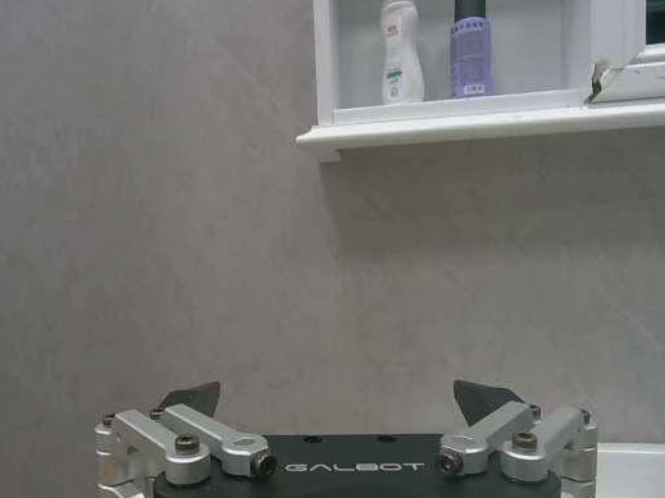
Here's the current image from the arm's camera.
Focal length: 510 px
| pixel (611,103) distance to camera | 512 mm |
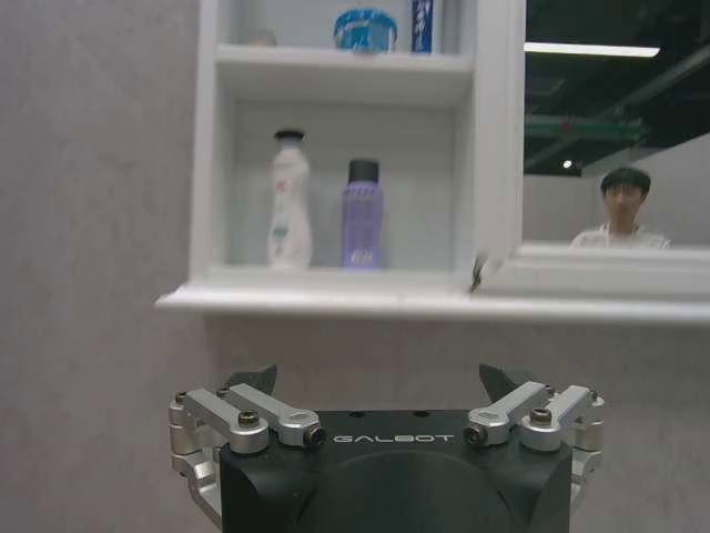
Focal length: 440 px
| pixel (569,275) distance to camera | 423 mm |
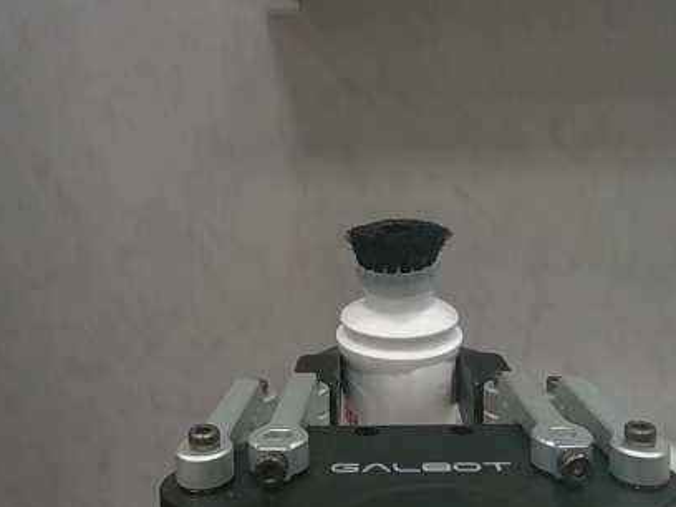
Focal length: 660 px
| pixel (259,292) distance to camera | 606 mm |
